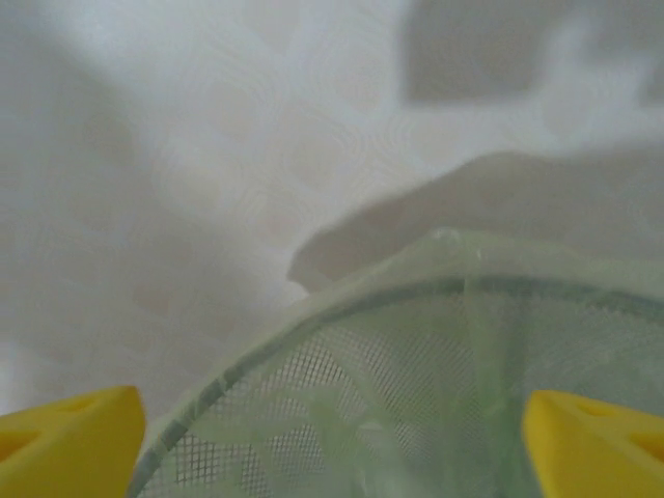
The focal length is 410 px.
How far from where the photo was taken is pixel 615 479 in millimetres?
65

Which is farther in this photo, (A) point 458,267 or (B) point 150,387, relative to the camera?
(B) point 150,387

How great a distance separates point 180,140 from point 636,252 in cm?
27.2

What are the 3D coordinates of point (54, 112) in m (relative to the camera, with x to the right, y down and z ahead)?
(-0.130, -0.066, 0.190)

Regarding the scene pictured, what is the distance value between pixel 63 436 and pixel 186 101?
158 mm

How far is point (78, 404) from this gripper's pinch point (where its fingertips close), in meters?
0.053

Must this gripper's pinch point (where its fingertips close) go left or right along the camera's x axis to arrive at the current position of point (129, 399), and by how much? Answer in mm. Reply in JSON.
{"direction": "left", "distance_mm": 45}

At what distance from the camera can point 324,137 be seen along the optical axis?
0.200 metres

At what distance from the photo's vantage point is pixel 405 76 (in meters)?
0.184

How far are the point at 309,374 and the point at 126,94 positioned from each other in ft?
0.509

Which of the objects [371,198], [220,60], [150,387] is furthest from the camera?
[150,387]

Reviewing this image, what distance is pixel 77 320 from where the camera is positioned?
27.7 centimetres

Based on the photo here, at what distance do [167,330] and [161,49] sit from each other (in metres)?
0.184

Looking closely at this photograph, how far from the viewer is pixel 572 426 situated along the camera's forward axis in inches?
3.00

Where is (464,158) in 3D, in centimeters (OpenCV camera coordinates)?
(6.8, -4.8, 20.9)

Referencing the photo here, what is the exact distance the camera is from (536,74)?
184mm

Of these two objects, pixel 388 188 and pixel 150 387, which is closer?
pixel 388 188

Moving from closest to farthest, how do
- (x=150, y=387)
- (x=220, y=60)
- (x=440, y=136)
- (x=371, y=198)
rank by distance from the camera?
1. (x=220, y=60)
2. (x=440, y=136)
3. (x=371, y=198)
4. (x=150, y=387)

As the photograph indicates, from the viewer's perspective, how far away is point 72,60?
177 millimetres

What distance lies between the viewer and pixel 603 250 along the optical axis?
24.7 centimetres

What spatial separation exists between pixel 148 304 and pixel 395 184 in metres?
0.178

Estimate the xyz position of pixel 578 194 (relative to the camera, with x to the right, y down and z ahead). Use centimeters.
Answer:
(13.6, -3.2, 22.3)

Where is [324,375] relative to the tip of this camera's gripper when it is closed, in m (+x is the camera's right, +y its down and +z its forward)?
(-0.004, 0.023, 0.104)

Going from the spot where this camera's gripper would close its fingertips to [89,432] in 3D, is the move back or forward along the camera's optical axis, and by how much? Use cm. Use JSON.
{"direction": "back", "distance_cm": 1.8}

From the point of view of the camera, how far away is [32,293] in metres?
0.261

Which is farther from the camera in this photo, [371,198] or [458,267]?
[371,198]

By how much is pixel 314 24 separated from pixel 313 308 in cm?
12.4
